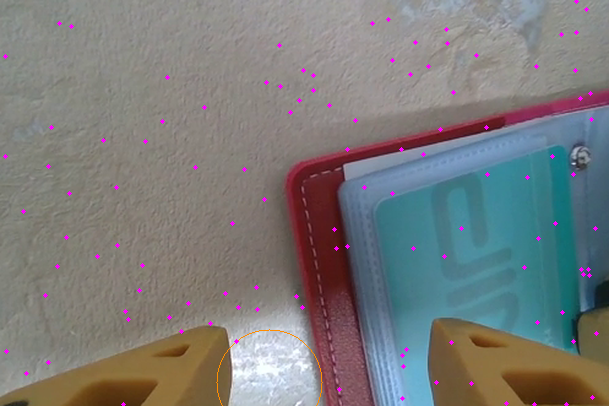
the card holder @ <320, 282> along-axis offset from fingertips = 1.9 cm
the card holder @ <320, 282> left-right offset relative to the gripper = left 0.1 cm
